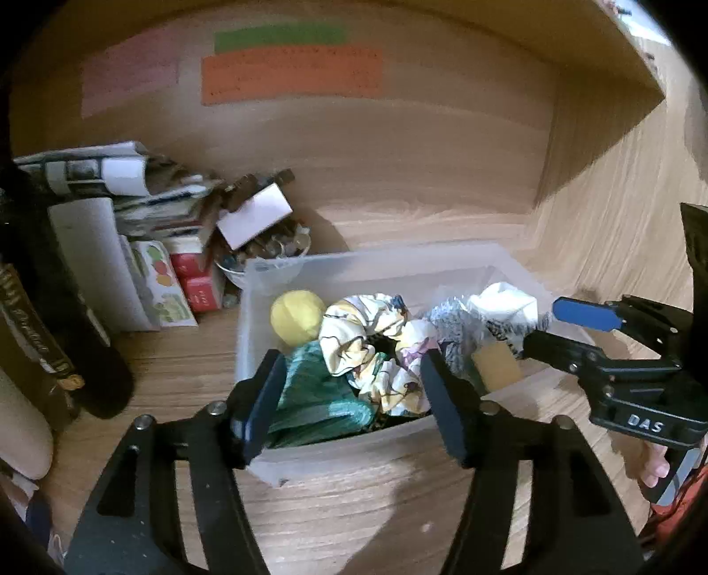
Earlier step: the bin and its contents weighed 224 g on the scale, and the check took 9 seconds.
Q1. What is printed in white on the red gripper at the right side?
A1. It says DAS, but that gripper is black.

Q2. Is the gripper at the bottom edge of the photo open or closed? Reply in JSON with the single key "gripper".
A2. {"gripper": "open"}

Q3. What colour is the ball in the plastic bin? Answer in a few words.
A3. Yellow

Q4. Is it the surface at (473, 348) or the surface at (355, 301) that's farther from the camera?
A4. the surface at (473, 348)

Q5. For this image, is the yellow ball at (297, 316) less than 300 mm away from the camera?
A5. yes

Q6. Which is closer to where the photo was taken from, the white cloth at (505, 303) or the green cloth at (310, 389)?
A6. the green cloth

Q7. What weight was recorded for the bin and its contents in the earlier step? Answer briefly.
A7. 224 g

Q8. Distance of the tan sponge at (496, 365) from the lens? I need it in mm.
A8. 155 mm

